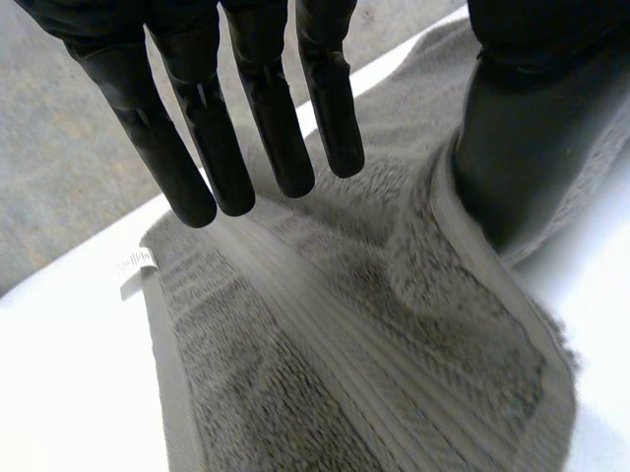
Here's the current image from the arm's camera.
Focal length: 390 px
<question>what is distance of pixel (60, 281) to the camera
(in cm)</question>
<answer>50.4 cm from the camera.</answer>
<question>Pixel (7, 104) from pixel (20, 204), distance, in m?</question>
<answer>Just about 0.140 m.</answer>
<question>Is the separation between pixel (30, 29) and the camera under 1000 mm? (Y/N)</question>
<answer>Y.</answer>
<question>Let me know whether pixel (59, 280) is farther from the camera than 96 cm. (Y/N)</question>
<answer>N.</answer>
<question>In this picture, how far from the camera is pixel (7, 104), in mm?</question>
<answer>It's 528 mm away.</answer>
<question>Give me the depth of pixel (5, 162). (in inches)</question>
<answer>Close to 21.5 in.</answer>
